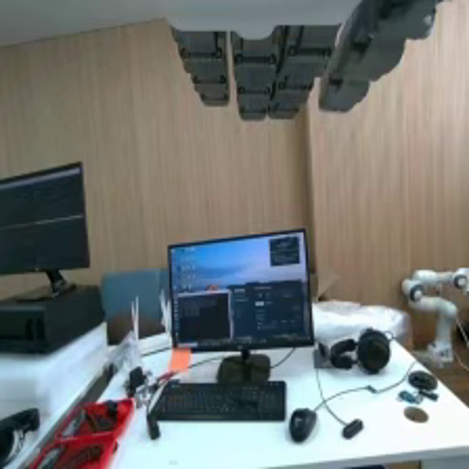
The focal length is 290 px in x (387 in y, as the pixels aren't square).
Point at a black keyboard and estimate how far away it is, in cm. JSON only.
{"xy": [179, 400], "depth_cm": 97.2}
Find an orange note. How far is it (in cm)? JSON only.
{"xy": [181, 356], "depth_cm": 110.2}
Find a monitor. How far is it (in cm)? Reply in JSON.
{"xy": [42, 216], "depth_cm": 119.3}
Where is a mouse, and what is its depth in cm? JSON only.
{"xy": [302, 421], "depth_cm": 78.6}
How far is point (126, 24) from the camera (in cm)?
262.4
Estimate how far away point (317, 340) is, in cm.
112.4
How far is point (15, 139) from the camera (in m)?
2.86
